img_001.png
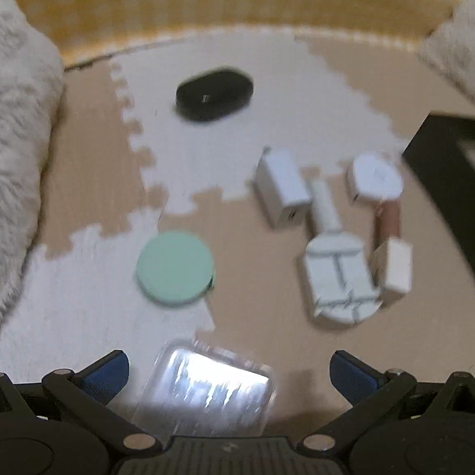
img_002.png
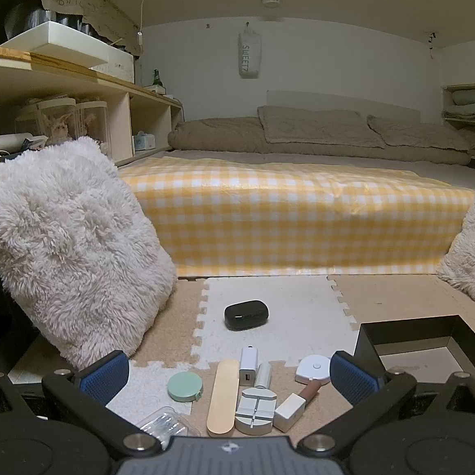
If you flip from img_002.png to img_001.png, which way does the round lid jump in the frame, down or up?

up

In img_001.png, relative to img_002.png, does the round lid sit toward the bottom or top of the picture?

top

